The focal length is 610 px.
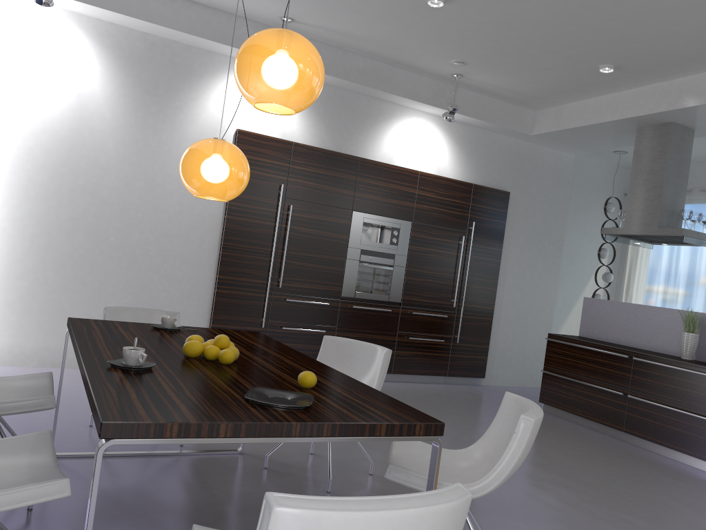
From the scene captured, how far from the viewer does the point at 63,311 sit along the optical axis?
5.57m

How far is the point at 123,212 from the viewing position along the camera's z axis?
18.9ft

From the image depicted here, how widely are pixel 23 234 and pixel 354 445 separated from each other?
136 inches

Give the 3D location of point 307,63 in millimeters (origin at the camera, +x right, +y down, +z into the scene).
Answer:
(-170, -755, 2297)

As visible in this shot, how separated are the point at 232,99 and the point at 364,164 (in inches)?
62.8

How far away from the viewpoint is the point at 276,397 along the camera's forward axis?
7.04 feet

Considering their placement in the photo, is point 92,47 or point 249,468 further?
point 92,47

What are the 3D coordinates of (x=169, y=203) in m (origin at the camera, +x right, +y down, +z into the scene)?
(-1.79, -0.59, 5.94)

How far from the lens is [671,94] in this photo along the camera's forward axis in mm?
5937

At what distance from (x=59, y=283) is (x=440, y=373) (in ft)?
14.3

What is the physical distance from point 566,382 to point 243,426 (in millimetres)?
5307

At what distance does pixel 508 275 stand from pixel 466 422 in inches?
111

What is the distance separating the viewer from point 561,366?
6476 millimetres

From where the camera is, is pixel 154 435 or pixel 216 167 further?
pixel 216 167

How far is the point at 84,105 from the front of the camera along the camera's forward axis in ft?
18.2

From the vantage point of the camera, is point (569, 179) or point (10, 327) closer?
point (10, 327)

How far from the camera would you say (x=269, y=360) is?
2.92m

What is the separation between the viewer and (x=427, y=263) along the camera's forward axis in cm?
729

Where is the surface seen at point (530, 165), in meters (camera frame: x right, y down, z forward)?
(2.33, -1.30, 8.01)

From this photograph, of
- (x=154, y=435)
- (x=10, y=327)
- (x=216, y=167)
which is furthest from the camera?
(x=10, y=327)

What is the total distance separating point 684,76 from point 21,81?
6070 mm

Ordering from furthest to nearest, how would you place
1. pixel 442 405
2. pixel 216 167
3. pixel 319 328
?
pixel 319 328 > pixel 442 405 > pixel 216 167

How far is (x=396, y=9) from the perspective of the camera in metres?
5.20
